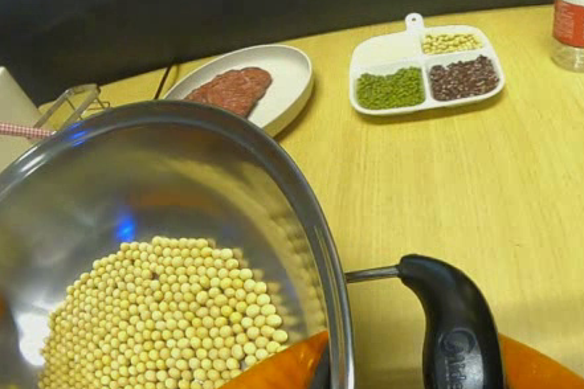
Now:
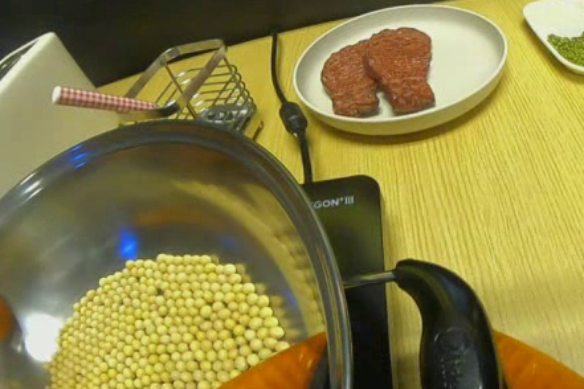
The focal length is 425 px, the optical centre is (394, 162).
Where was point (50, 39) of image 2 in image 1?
[1, 72]
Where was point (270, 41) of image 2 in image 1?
[170, 72]
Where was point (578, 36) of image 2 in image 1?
[390, 74]
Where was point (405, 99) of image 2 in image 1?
hidden
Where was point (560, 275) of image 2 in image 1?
hidden
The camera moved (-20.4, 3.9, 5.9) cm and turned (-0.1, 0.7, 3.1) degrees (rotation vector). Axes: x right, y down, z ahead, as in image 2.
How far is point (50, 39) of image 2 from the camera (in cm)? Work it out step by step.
Same point in image 1: (1, 72)
Lens distortion: too large to triangulate
Depth by eye ≈ 33.0 cm
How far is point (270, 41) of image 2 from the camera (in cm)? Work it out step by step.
Same point in image 1: (170, 72)
Lens distortion: too large to triangulate
Depth by eye ≈ 52.9 cm
